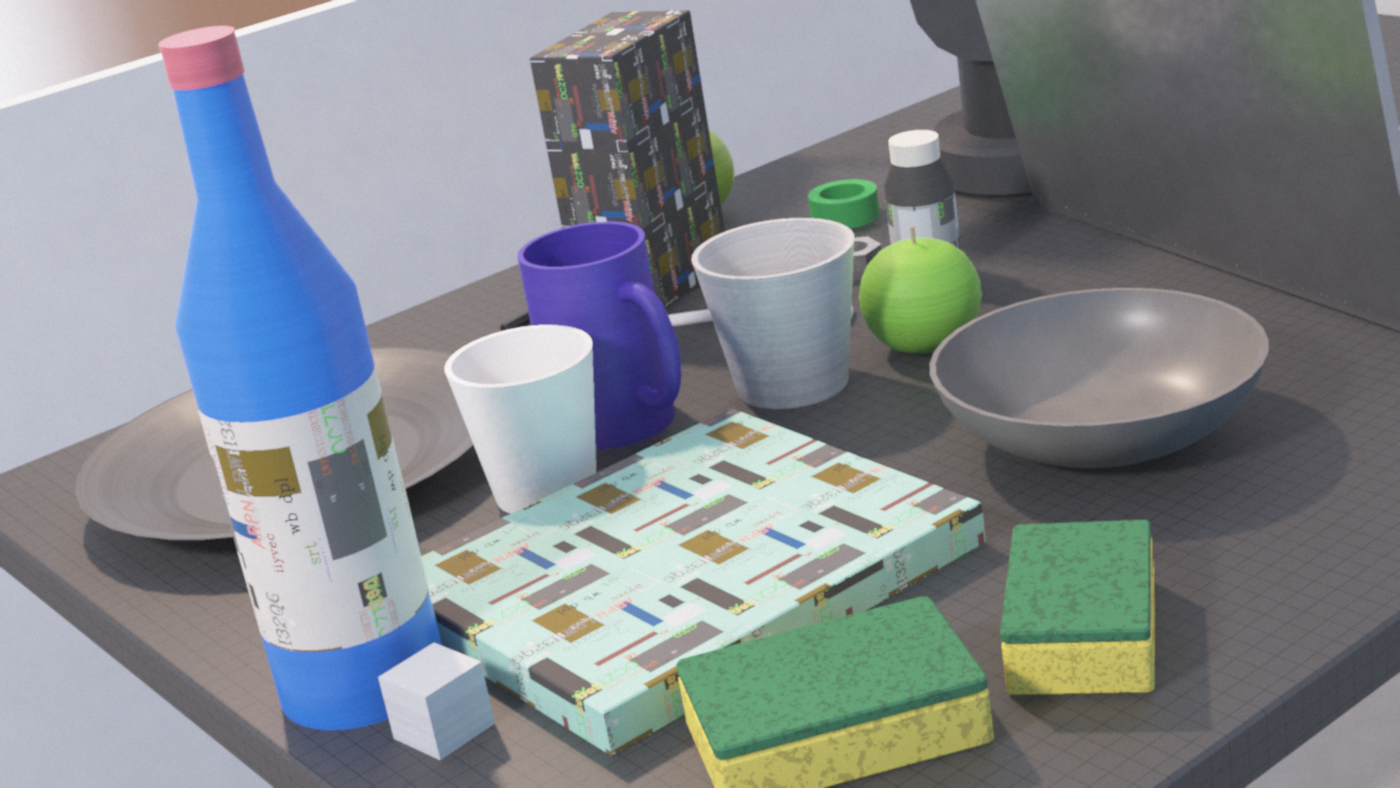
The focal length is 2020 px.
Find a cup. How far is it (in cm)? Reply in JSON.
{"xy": [531, 416], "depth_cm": 101.4}
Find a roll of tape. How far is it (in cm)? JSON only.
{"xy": [845, 202], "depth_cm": 136.0}
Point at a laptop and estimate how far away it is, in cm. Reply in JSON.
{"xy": [1216, 134], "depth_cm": 113.3}
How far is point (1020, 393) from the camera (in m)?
1.067
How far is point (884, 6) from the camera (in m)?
1.928
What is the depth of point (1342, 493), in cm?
93.8
